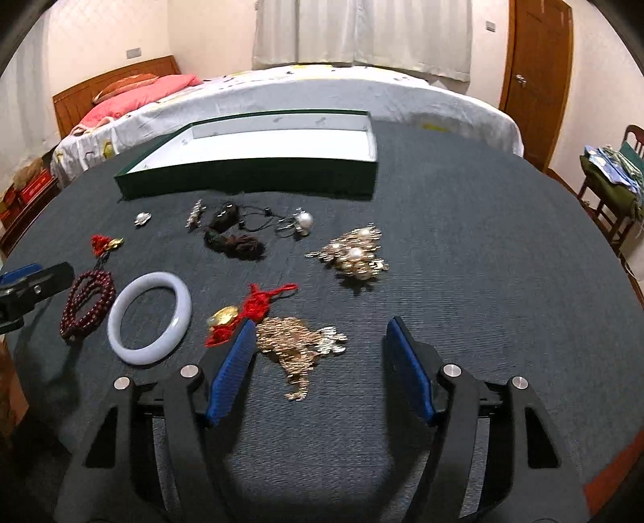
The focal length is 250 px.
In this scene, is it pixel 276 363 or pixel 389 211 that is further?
pixel 389 211

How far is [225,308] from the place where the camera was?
0.137 metres

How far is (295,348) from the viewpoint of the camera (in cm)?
12.0

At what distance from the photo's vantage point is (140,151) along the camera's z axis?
443 mm

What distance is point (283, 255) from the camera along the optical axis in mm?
172

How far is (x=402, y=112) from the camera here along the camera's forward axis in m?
0.499

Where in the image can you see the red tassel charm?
(241, 312)

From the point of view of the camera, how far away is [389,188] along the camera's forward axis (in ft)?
0.779

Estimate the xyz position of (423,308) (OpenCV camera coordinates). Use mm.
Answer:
(61, 29, 139)

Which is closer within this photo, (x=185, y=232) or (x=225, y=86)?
(x=185, y=232)

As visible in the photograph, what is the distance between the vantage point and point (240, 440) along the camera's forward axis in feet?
0.289

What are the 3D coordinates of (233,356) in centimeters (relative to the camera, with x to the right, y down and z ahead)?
(-3.3, 3.6, 8.3)

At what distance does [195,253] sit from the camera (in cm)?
17.4

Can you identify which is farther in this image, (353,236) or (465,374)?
(353,236)

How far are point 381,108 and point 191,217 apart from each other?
0.514 meters

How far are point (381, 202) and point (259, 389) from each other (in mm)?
180

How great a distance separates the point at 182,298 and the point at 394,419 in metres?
0.137

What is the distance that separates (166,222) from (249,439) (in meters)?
0.204
